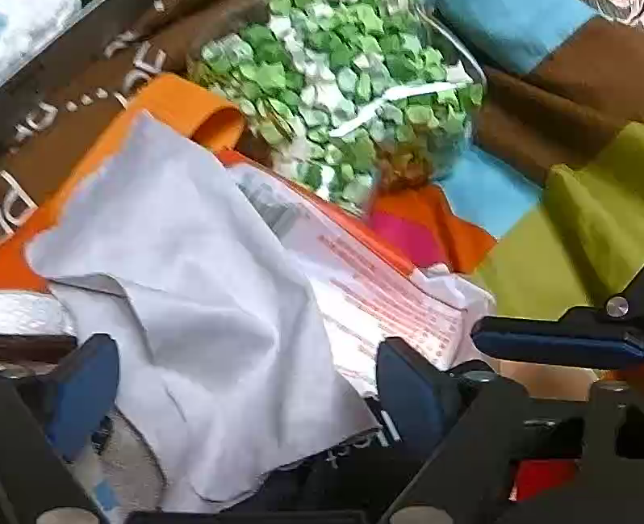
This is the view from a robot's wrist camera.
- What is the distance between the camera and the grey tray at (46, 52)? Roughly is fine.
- Depth: 282 mm.
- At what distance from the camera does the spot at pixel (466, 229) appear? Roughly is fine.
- About 286 mm.
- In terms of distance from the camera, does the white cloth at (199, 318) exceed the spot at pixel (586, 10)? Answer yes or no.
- no
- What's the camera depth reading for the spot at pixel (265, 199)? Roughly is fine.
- Close to 223 mm.
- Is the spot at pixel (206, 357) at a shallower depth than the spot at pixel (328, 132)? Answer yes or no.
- yes
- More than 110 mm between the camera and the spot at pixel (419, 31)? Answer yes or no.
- yes
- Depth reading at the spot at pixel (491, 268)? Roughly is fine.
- That's 273 mm.
